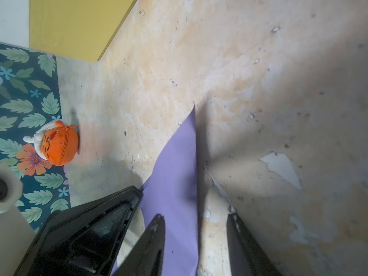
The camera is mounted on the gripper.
Calculate the tool-frame translation, excluding approach, that aligns the gripper with the purple paper located at (176,166). (in cm) Reply in plain English. The alignment correction needed for the purple paper located at (176,166) in the gripper frame is 1.3 cm left and 1.0 cm up.
What forward advance puts the fingertips level with the purple paper located at (176,166)? (in cm) Reply in plain English. The approach-axis offset between the TCP and the purple paper located at (176,166) is 3.8 cm.
